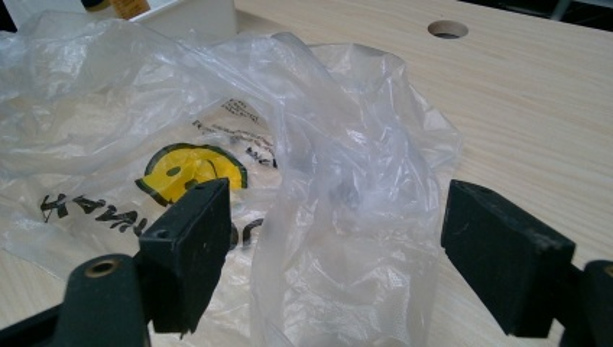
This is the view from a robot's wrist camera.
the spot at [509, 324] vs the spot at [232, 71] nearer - the spot at [509, 324]
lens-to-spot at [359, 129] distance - 0.233 metres
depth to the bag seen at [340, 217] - 0.206 metres
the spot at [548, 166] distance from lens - 0.249 metres
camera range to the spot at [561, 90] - 0.306 metres
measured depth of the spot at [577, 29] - 0.371 metres
